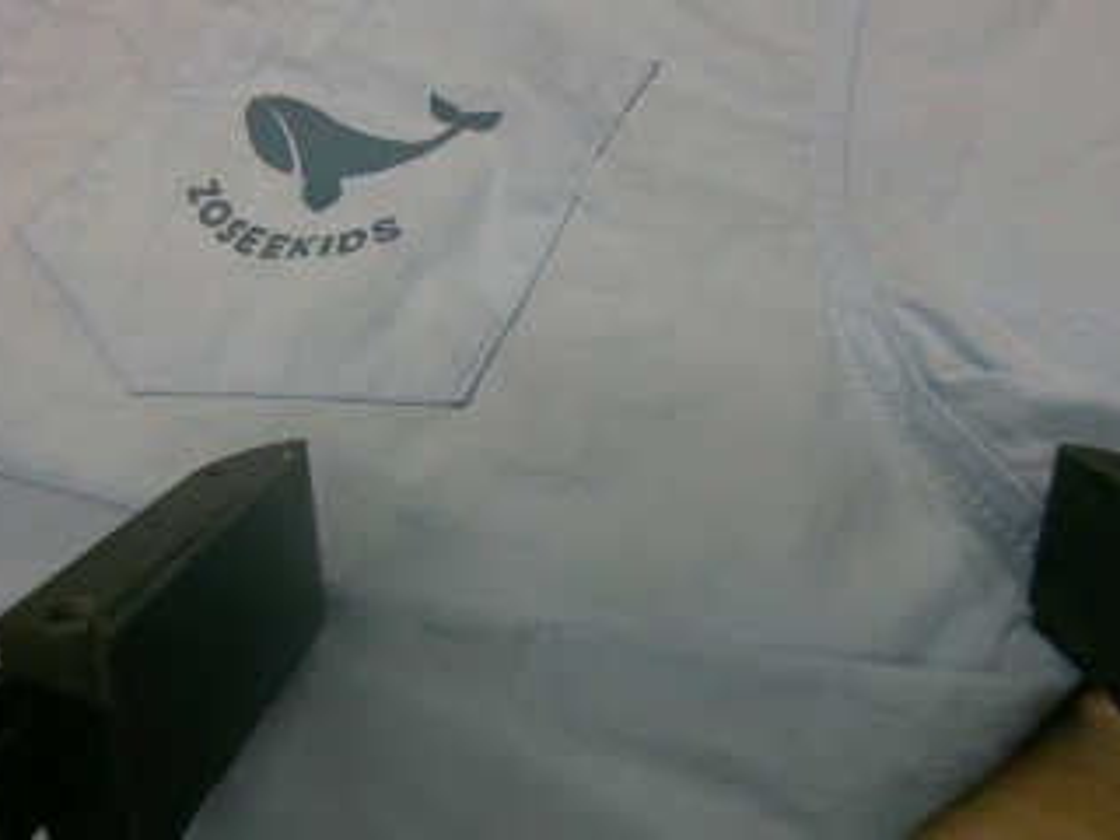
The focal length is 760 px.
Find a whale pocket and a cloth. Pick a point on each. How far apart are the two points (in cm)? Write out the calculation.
Whale pocket: at (292, 243), depth ~ 12.4 cm
Cloth: at (680, 635), depth ~ 8.2 cm
Gap in the image plane ~ 7.9 cm
Depth gap = 12.4 - 8.2 = 4.2 cm
Straight-line distance = sqrt(gap in the image plane**2 + depth gap**2) = sqrt(7.9**2 + 4.2**2) = 8.9 cm
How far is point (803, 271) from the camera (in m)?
0.121
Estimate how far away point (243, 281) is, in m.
0.121
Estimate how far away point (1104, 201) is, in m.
0.128
